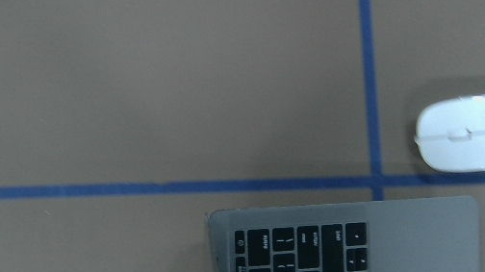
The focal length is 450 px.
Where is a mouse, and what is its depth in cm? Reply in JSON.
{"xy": [452, 138], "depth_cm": 36.1}
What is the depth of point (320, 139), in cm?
37.6
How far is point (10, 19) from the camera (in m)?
0.372
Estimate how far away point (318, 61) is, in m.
0.378
